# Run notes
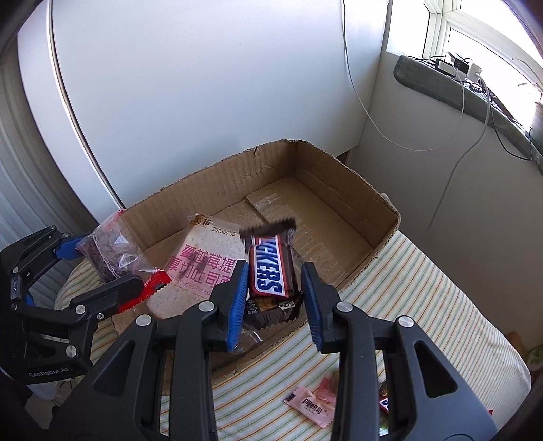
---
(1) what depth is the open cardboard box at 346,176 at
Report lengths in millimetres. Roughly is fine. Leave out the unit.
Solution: 216
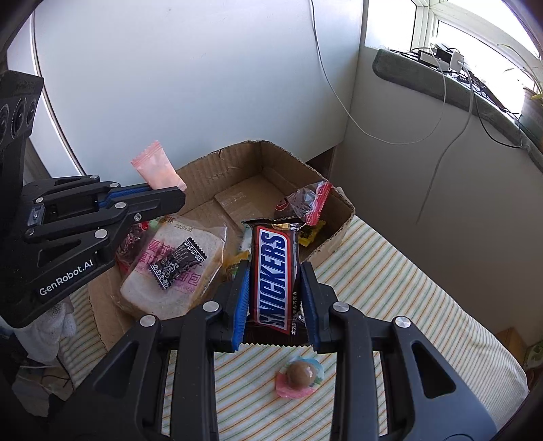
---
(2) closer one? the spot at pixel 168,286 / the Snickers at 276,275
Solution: Snickers at 276,275
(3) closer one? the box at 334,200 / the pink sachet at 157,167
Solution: pink sachet
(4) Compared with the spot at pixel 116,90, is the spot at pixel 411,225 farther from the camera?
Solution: yep
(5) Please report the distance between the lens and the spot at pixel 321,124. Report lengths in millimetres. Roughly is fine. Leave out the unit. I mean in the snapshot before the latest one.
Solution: 406
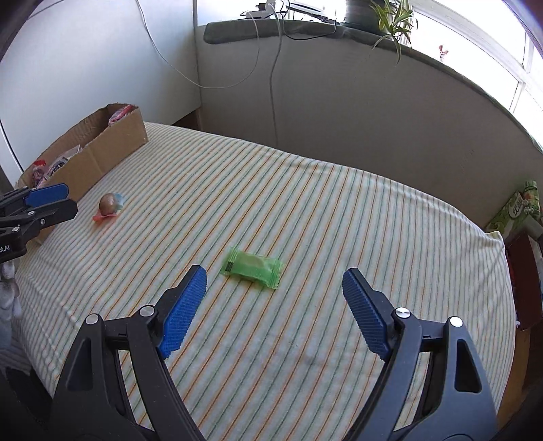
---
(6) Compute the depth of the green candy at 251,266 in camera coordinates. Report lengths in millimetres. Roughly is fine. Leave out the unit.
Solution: 160
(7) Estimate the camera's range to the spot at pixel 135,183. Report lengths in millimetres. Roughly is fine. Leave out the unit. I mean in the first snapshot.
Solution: 224
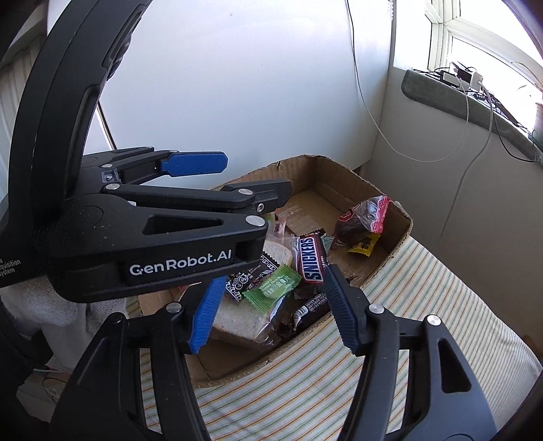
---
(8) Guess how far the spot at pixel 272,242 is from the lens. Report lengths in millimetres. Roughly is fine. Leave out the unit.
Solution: 195
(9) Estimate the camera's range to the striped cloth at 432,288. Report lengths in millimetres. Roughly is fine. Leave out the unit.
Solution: 185
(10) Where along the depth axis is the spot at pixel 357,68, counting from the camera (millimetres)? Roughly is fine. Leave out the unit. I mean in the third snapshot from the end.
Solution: 413
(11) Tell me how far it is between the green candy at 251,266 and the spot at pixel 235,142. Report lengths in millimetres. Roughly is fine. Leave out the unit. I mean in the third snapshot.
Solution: 184
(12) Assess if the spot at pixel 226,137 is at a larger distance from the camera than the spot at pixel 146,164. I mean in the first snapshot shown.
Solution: yep
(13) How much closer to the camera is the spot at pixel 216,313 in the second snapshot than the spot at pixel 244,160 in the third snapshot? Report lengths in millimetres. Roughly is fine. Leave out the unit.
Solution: 175
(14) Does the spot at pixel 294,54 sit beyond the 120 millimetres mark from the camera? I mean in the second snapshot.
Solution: yep
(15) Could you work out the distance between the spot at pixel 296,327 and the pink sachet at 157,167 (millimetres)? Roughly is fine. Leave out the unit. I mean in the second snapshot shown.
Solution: 125
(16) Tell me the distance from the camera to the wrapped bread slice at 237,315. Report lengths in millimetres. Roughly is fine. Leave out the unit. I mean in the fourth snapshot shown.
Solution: 150
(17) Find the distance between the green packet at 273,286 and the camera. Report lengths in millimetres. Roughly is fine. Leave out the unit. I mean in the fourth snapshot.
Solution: 162
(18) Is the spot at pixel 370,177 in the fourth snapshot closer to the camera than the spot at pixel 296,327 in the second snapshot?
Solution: nope
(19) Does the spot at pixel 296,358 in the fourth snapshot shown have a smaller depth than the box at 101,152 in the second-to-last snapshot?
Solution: yep
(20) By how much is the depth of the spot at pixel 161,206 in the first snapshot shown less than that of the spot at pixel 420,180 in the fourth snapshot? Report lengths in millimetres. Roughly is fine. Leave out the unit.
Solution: 276
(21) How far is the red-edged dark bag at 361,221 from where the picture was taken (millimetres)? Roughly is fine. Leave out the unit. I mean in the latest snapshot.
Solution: 195
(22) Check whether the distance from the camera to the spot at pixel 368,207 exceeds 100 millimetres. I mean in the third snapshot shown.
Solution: yep
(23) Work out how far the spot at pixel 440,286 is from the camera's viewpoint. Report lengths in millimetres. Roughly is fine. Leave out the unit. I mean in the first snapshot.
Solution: 182
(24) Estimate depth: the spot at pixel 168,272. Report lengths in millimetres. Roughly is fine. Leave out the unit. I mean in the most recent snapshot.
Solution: 56
